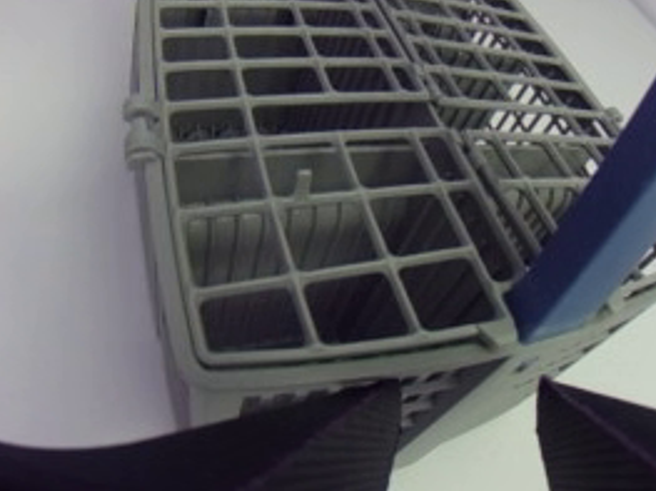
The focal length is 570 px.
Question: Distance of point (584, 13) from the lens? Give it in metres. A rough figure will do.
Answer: 0.53

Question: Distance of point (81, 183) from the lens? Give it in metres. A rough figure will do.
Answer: 0.25

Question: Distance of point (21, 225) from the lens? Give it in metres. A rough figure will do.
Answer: 0.23

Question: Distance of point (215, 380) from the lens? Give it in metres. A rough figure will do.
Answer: 0.09

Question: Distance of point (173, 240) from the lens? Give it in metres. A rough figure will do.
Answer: 0.11

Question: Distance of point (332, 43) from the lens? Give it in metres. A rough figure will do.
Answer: 0.15

